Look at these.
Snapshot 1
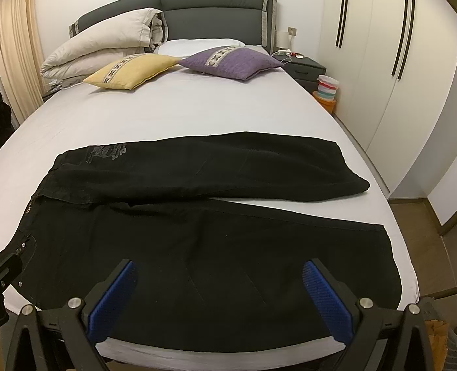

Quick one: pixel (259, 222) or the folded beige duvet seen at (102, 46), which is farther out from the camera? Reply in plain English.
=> Looks like the folded beige duvet seen at (102, 46).
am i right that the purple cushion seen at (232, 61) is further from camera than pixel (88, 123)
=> Yes
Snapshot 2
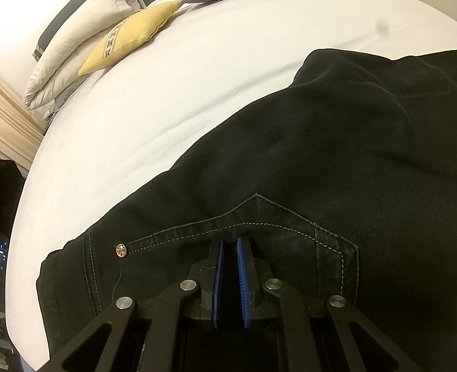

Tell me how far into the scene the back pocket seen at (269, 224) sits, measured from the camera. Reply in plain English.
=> I'd say 11.2 cm.
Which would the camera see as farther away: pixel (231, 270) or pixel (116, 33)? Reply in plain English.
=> I think pixel (116, 33).
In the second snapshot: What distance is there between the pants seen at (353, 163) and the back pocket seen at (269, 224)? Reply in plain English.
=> About 6.6 cm.
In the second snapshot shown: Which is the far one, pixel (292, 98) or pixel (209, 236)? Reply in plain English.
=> Pixel (292, 98) lies farther out.
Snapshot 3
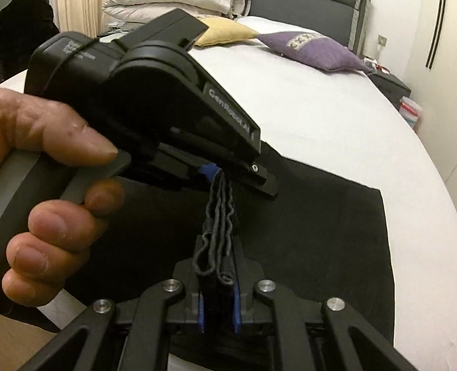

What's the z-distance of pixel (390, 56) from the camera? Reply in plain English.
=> Estimated at 144.8 cm.
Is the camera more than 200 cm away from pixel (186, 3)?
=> No
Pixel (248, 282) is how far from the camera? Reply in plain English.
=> It's 8.2 cm away.
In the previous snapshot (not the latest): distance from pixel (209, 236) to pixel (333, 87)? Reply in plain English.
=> I get 14.4 cm.
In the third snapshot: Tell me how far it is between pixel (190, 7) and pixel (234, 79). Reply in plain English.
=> Estimated: 99.3 cm.
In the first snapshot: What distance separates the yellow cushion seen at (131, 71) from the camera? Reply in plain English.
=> 73.8 cm from the camera.
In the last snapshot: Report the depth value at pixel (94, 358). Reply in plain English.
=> Pixel (94, 358) sits about 4.1 cm away.
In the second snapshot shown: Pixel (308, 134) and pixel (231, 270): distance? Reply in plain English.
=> They're about 9.8 cm apart.
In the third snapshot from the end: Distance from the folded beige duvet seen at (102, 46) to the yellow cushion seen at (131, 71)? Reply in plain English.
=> Approximately 60.1 cm.
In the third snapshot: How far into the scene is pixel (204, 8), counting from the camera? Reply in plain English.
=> It's 108.3 cm away.
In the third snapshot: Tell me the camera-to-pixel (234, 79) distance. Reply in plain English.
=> 56.1 cm from the camera.
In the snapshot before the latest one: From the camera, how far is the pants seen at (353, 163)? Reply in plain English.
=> It's roughly 11.3 cm from the lens.
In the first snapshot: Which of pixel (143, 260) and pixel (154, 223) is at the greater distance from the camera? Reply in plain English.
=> Pixel (154, 223), by depth.
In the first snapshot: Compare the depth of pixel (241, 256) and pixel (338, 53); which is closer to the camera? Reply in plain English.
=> Pixel (241, 256) is closer.
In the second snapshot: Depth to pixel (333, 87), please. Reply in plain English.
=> Approximately 13.7 cm.
